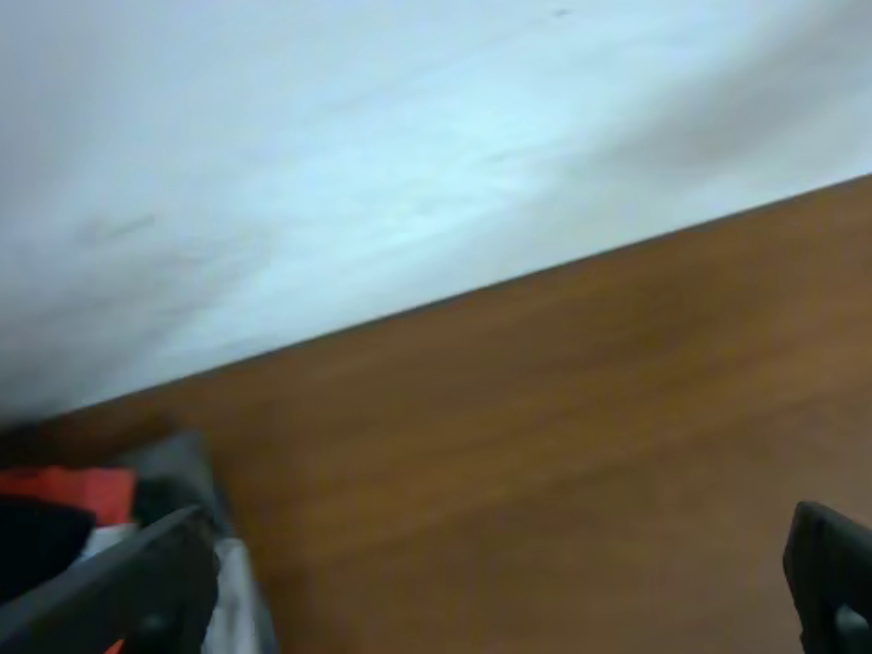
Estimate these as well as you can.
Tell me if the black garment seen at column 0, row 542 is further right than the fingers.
no
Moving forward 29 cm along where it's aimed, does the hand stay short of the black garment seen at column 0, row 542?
no
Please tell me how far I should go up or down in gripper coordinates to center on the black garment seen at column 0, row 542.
13.7 cm down
